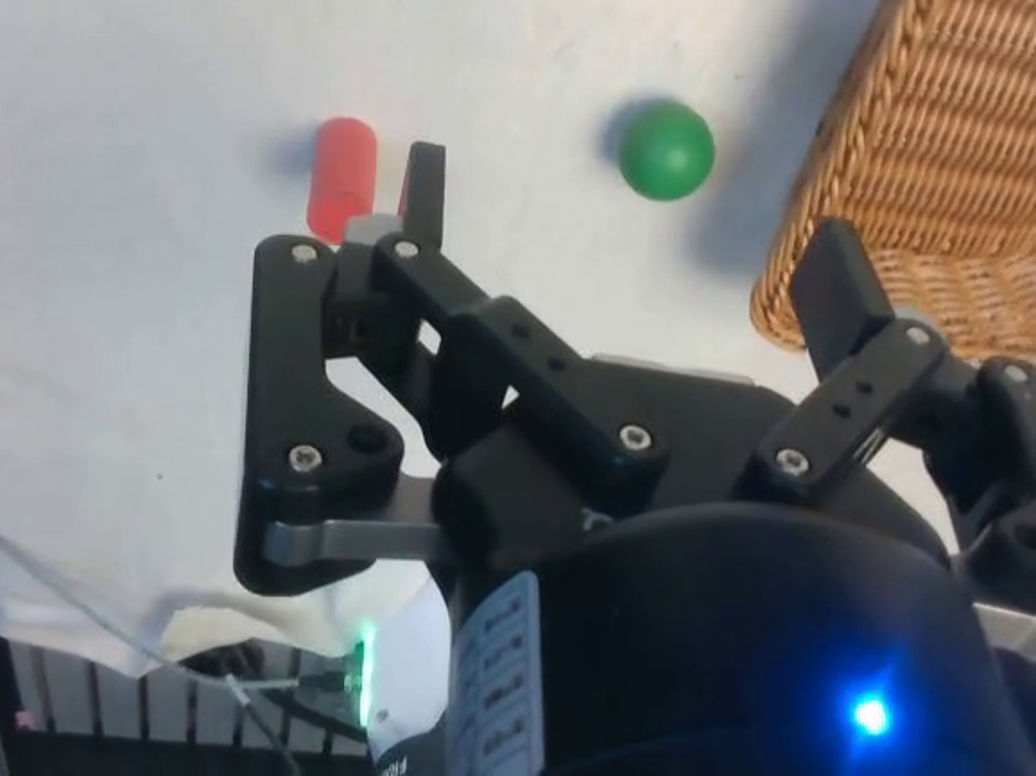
(1) Tapping the red cylinder @ (345,167) on its left side as the camera sees it: will that move the red cylinder @ (345,167) away from the green ball?
Solution: no
(2) To slide the red cylinder @ (345,167) to the horizontal centre of the photo, which way should it move, left or right?
Solution: right
